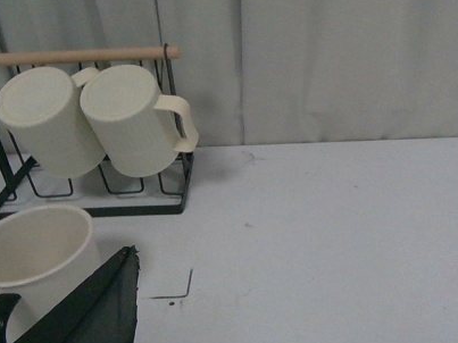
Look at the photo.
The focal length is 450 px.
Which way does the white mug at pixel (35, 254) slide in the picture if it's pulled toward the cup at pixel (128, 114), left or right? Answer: Right
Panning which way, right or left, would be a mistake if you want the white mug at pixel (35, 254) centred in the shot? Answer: Right
